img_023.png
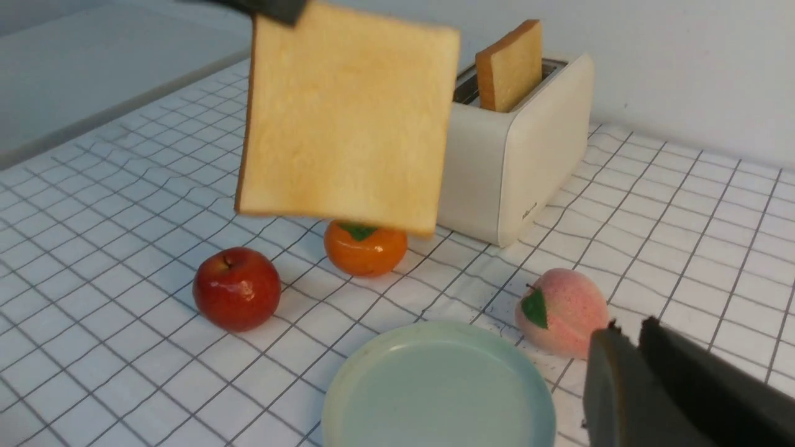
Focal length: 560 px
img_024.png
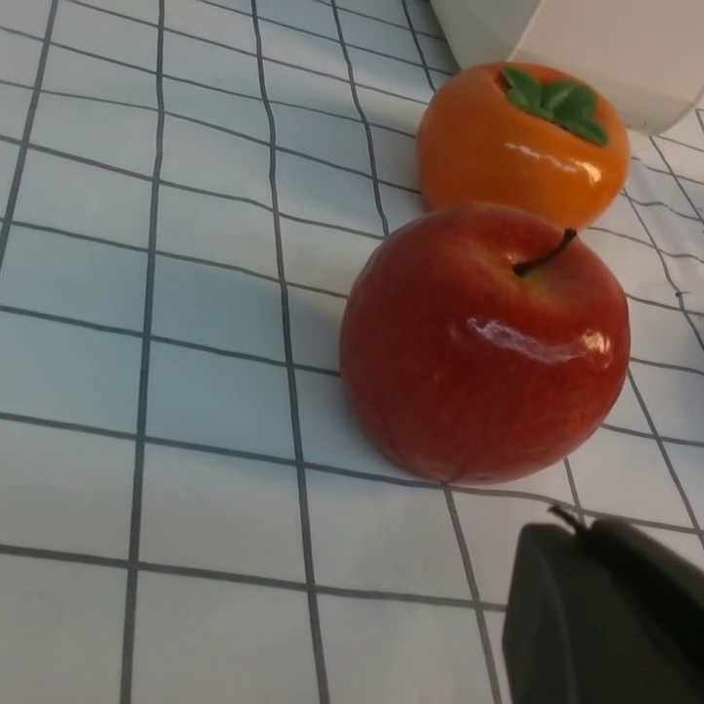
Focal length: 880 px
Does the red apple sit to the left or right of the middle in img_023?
Left

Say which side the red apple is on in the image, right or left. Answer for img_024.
Right

